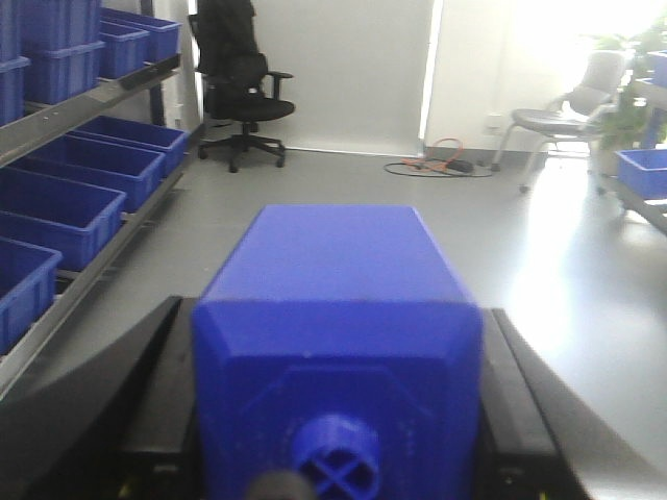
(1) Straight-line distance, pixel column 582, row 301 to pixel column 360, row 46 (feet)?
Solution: 7.2 feet.
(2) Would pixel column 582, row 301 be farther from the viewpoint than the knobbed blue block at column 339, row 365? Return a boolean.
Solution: True
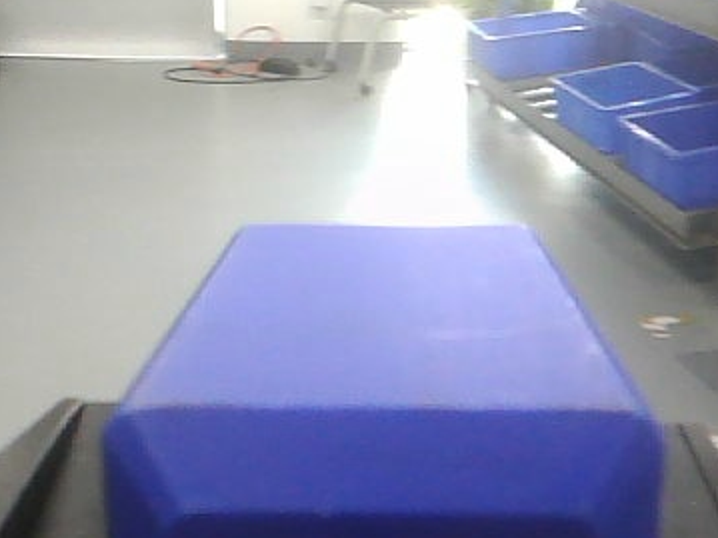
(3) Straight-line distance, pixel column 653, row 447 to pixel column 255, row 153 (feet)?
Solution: 10.9 feet.
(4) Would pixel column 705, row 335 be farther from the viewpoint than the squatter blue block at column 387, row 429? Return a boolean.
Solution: True
